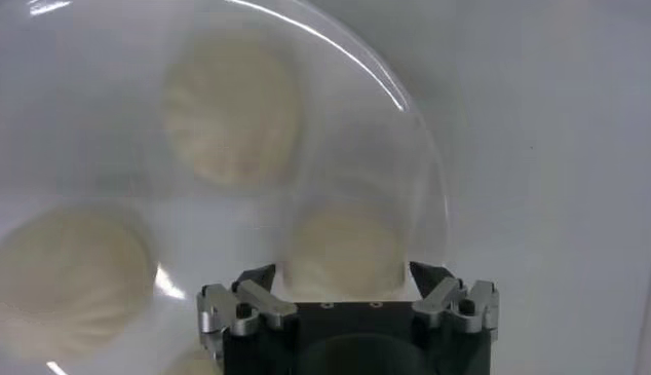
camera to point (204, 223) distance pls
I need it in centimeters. 21 cm
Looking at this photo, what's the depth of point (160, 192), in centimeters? 21 cm
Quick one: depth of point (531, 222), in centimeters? 27 cm
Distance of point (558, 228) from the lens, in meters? 0.28 m
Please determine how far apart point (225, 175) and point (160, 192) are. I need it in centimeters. 4 cm
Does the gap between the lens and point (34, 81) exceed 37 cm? No
